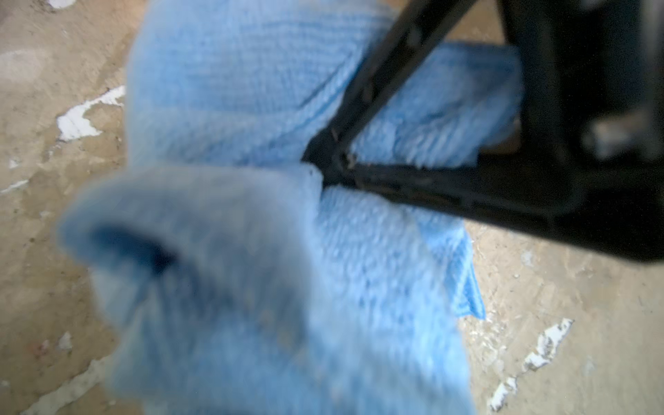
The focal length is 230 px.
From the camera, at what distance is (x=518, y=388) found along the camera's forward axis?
4.24 inches

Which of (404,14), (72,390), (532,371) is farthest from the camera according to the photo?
(532,371)

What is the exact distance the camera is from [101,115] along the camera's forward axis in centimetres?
10.8

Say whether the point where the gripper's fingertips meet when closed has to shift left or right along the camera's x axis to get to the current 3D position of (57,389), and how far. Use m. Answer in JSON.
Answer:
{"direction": "left", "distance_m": 0.100}

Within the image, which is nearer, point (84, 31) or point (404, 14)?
point (404, 14)

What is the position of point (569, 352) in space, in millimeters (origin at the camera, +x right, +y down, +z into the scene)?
(119, 69, 115)

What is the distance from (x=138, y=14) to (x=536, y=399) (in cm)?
26.6

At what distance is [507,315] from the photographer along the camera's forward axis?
0.11m

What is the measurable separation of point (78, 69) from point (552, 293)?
25.8 cm

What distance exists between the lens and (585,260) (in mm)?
127

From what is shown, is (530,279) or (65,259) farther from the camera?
(530,279)

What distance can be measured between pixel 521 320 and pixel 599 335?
4.5 centimetres

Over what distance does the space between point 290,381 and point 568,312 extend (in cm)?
15.2

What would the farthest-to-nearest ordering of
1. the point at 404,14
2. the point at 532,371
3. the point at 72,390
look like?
the point at 532,371 → the point at 72,390 → the point at 404,14

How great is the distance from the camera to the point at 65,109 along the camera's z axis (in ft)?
0.35

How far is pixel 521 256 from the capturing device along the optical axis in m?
0.12

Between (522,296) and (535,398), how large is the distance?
4.2cm

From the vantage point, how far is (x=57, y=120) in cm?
10.5

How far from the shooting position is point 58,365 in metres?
0.09

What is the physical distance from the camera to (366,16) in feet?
0.19

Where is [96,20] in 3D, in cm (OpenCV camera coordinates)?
(-11.9, -8.7, 11.8)

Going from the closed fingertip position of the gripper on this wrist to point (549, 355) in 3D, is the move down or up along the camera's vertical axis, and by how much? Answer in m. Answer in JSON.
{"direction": "down", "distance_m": 0.019}

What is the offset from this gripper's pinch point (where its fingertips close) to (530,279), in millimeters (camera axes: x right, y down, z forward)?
(104, -14, 25)

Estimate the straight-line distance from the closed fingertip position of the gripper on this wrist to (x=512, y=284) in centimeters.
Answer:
9.6

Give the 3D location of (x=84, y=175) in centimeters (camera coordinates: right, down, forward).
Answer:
(-10.7, -1.2, 10.2)

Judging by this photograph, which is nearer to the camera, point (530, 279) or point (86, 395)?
point (86, 395)
